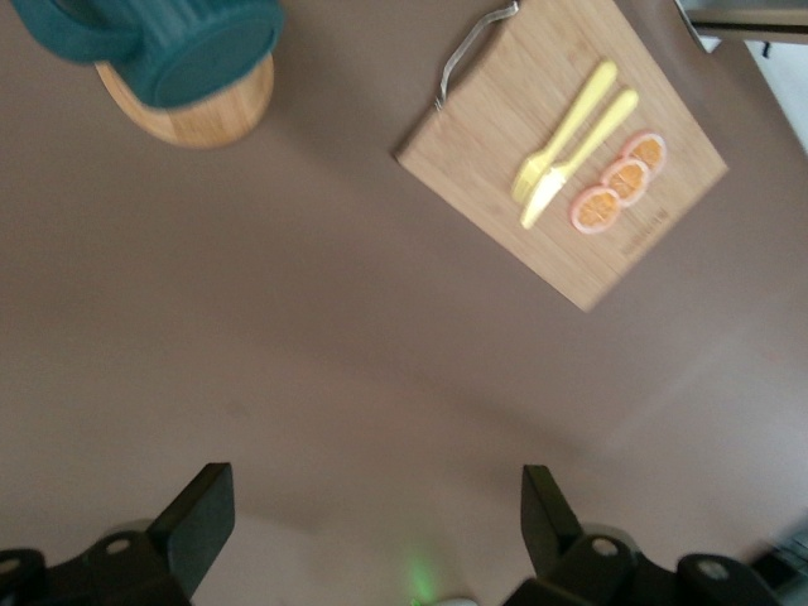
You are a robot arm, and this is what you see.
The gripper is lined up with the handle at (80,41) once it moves 4.2 inches to the left and 6.1 inches up.
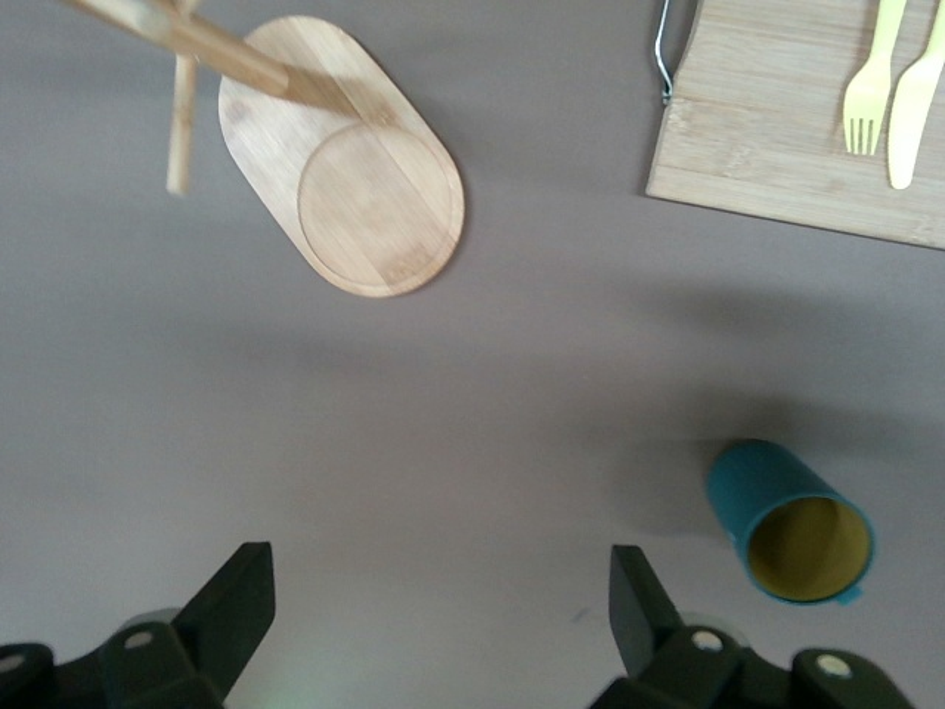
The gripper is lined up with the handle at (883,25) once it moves 10.4 inches to the right and 10.0 inches up.
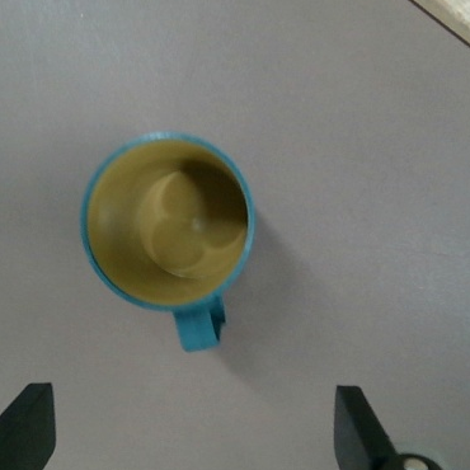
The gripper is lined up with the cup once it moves 1.1 inches to the left and 2.4 inches up.
